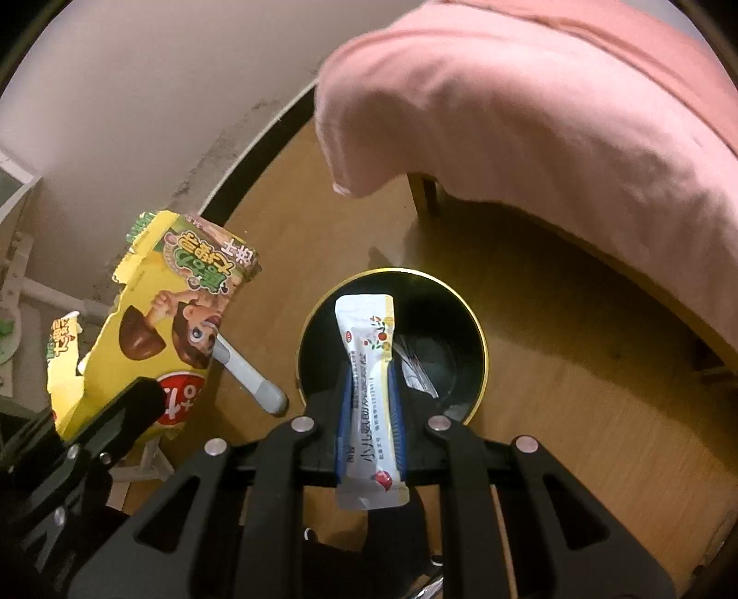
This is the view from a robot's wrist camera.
point (436, 154) depth (from camera) (centimetres):
29
depth reading for point (381, 306) (centimetres):
14
point (588, 145) distance to camera (centimetres):
17
camera range to point (267, 242) (centimetres):
73
point (363, 419) depth value (centimetres):
11
spatial distance point (381, 306) to point (592, 322) (centimetres):
57
point (592, 322) depth (centimetres):
46
